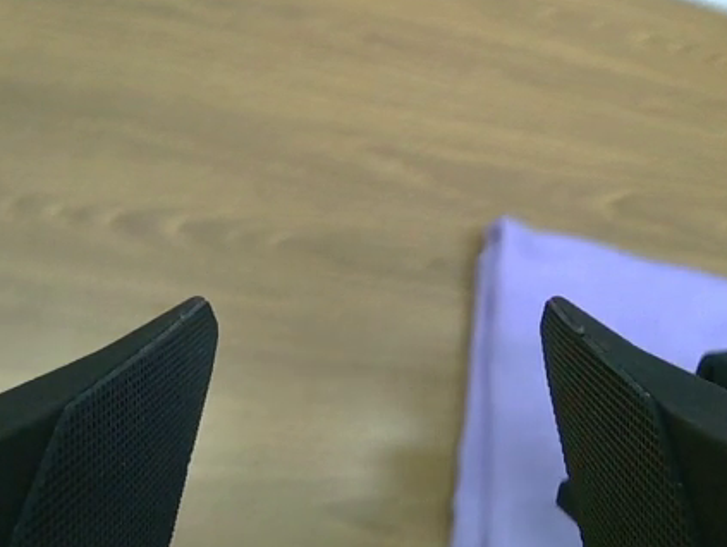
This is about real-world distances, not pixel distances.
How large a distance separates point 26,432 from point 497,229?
38.4 centimetres

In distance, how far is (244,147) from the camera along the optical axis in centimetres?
41.8

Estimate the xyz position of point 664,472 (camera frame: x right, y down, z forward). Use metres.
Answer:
(0.037, 0.024, 0.082)

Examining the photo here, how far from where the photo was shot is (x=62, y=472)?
0.09m

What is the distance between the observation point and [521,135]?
483 mm

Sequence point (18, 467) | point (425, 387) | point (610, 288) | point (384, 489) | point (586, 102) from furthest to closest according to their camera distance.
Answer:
point (586, 102)
point (610, 288)
point (425, 387)
point (384, 489)
point (18, 467)

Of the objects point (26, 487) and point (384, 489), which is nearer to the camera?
point (26, 487)

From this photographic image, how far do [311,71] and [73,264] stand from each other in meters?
0.20

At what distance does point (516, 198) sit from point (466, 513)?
0.21 metres

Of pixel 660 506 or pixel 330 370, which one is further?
pixel 330 370

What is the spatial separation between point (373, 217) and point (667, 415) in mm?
349

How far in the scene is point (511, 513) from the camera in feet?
1.26

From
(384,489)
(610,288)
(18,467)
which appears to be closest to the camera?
(18,467)

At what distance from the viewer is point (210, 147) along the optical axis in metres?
0.41

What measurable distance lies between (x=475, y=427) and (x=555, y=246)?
136 millimetres

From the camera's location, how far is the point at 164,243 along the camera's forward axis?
0.39 m

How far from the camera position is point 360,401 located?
38.5 centimetres

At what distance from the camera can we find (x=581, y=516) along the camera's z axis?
0.12 m

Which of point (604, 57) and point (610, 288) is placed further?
point (604, 57)

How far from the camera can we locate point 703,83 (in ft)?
1.83

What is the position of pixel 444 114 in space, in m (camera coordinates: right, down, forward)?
(0.057, -0.113, 0.469)

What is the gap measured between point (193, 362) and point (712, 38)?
61.4 centimetres

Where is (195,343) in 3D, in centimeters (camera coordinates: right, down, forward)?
(-3.4, 1.4, 13.9)
